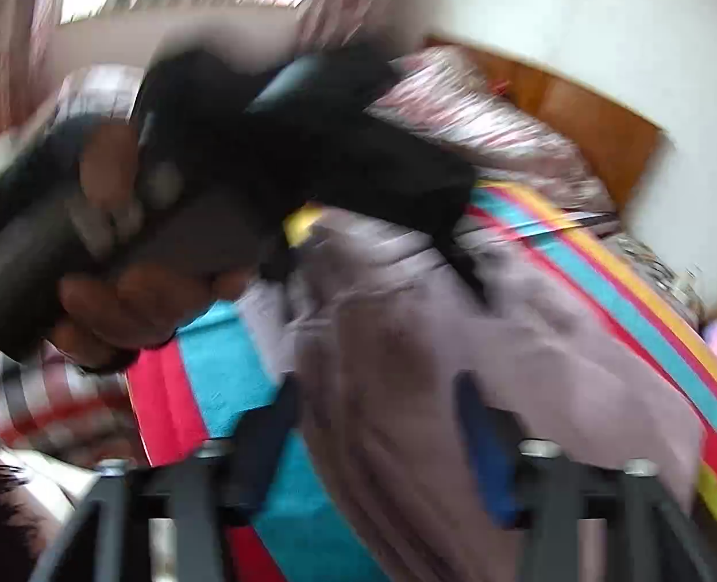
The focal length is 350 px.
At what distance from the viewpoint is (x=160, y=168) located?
0.09m

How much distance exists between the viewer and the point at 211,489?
0.06m

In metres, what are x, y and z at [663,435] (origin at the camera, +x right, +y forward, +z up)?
(0.183, 0.143, -0.089)

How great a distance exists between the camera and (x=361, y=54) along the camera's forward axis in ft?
0.32

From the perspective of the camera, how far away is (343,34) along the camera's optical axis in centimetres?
167.0

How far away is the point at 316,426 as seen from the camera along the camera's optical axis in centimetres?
14.3

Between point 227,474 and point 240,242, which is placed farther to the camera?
point 240,242

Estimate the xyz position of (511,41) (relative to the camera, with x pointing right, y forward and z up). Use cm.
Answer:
(73.3, 131.9, 124.4)

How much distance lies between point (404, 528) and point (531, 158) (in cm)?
122.3

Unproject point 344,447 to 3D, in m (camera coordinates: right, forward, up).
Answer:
(-0.006, 0.136, -0.064)

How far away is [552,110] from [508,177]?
0.69 metres

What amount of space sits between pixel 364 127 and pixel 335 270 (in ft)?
0.33

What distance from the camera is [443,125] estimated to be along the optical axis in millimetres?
1246

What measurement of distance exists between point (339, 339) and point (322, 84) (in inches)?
4.36

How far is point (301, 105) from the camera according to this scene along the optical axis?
0.10m

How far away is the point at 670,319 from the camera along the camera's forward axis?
13.00 inches

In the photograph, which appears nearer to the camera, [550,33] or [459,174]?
[459,174]

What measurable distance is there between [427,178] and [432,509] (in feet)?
0.39

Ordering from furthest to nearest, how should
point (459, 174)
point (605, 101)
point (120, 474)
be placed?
point (605, 101)
point (459, 174)
point (120, 474)

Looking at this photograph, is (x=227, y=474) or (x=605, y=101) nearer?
(x=227, y=474)

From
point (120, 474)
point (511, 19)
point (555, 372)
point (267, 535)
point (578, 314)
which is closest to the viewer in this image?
point (120, 474)

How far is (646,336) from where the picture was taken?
0.29m

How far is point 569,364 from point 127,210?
0.22m
